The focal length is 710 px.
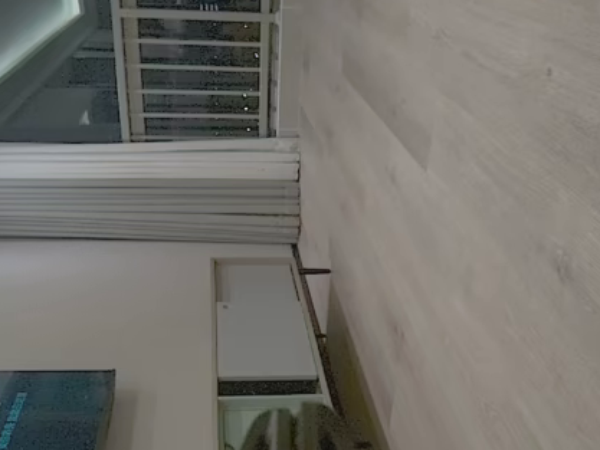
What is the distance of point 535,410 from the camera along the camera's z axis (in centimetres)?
112.9

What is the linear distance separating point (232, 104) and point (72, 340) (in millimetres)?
1996

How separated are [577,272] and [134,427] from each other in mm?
1979

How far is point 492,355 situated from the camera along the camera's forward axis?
51.77 inches

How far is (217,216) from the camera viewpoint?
170.47 inches

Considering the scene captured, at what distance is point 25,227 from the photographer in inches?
170.98

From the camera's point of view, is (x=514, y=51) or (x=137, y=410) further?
(x=137, y=410)

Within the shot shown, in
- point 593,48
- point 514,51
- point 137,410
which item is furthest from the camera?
point 137,410

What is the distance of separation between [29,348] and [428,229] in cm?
211.5

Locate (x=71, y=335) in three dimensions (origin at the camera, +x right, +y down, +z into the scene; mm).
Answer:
(-1044, 512, 3224)

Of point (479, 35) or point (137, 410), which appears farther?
point (137, 410)

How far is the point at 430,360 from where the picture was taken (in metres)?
1.723

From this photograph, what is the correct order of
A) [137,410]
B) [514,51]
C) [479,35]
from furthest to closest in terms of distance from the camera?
[137,410] > [479,35] > [514,51]

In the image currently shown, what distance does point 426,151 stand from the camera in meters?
1.771

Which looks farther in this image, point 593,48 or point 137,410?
point 137,410

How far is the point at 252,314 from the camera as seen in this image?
2607 mm

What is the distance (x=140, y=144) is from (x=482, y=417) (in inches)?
132.80

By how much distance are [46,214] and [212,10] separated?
62.38 inches

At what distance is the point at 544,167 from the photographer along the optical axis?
1125mm

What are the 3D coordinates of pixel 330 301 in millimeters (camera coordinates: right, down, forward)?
(136, 349, 3192)

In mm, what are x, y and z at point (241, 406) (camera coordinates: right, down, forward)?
(-176, 547, 2101)

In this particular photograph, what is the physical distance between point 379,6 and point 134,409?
1.671 metres

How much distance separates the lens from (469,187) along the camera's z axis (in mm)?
1462
